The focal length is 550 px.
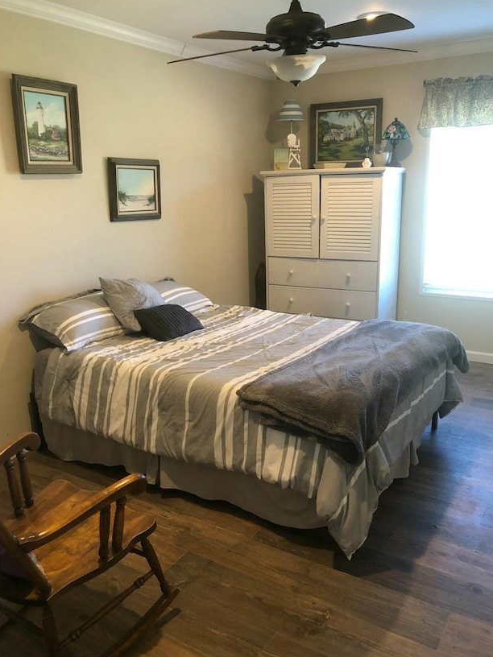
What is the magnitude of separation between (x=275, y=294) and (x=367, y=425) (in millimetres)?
2642

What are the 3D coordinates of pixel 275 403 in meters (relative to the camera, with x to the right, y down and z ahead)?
(0.12, 0.31, 2.26)

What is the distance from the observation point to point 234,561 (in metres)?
2.26

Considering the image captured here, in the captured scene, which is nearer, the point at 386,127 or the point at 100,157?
the point at 100,157

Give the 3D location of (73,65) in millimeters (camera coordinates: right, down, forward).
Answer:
(-1022, -1557, 3265)

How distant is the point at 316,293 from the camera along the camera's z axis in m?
4.52

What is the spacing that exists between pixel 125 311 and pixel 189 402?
37.9 inches

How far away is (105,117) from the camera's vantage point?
3502 millimetres

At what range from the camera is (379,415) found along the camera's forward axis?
7.43 ft

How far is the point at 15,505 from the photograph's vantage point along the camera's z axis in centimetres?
195

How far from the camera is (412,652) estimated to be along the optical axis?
1812 mm

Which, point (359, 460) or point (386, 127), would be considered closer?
point (359, 460)

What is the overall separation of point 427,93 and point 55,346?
3371mm

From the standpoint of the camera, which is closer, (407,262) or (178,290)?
(178,290)

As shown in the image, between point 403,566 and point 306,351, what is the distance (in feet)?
3.72

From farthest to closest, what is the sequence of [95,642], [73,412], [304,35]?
1. [73,412]
2. [304,35]
3. [95,642]

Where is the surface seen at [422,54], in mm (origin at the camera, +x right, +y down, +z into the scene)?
(1366, -2128, 4270)

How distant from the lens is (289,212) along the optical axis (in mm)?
4506

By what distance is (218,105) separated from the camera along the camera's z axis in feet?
14.5

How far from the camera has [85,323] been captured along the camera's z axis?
10.1ft

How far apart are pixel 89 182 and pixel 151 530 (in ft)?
7.67

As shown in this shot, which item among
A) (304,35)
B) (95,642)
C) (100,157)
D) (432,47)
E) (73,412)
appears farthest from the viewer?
(432,47)

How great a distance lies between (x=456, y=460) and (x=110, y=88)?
121 inches
